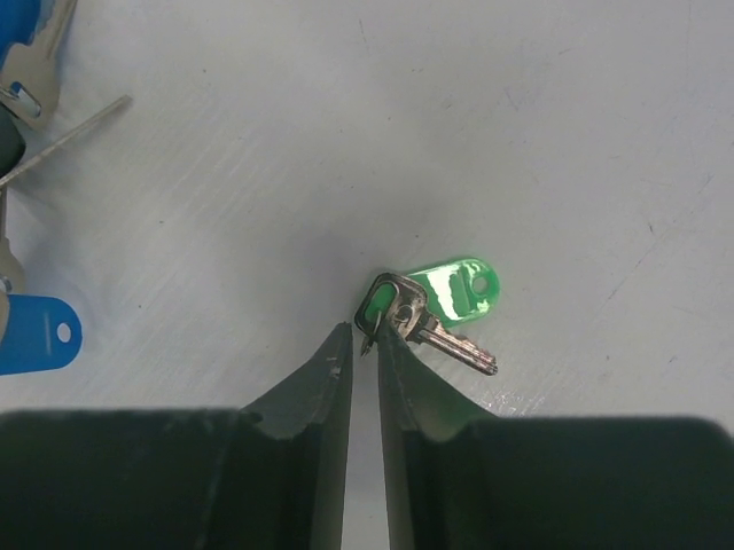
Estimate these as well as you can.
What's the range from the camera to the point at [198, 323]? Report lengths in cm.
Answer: 15.4 cm
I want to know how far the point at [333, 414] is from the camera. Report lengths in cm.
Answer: 8.0 cm
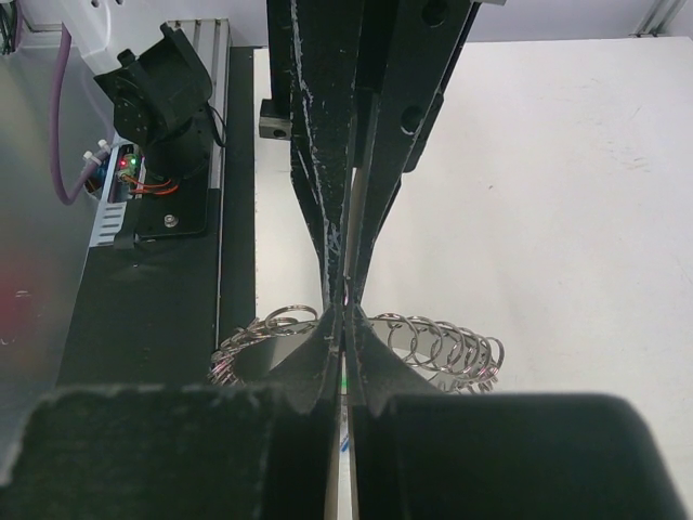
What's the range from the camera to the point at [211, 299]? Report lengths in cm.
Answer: 40.0 cm
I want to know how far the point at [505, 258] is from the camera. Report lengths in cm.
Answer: 43.9 cm
